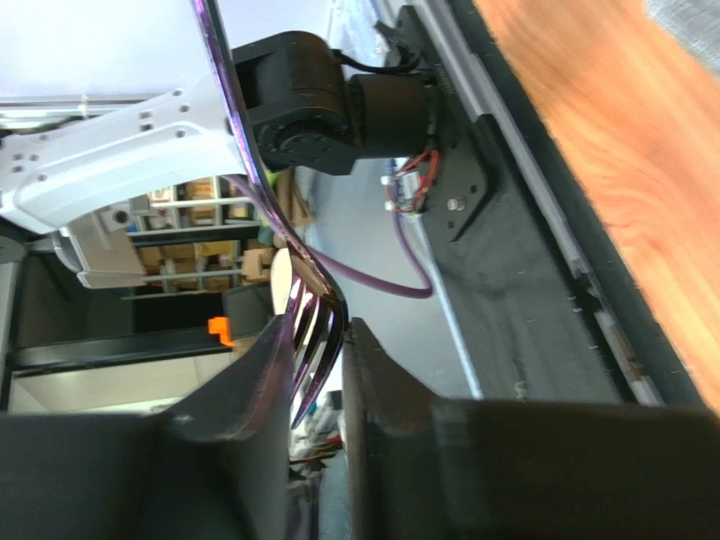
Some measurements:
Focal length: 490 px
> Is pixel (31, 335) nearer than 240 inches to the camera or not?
Yes
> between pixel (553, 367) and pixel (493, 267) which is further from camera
Pixel (493, 267) is further away.
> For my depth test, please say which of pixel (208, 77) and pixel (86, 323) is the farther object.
Pixel (86, 323) is further away.
